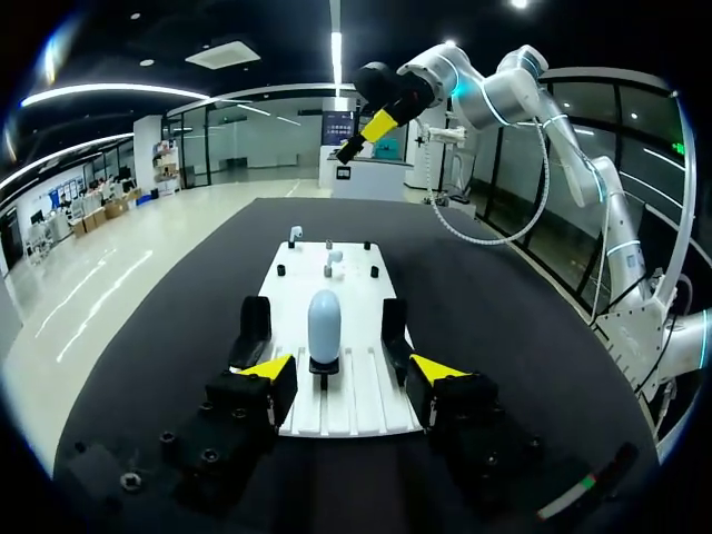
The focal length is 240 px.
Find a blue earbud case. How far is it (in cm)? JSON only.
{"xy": [325, 327], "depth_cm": 14.9}
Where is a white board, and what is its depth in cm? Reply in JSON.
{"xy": [362, 409], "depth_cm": 14.4}
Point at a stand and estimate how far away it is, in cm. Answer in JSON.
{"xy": [325, 377], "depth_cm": 16.3}
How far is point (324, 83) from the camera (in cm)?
390.7
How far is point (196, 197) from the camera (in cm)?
355.3
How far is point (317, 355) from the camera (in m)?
0.150
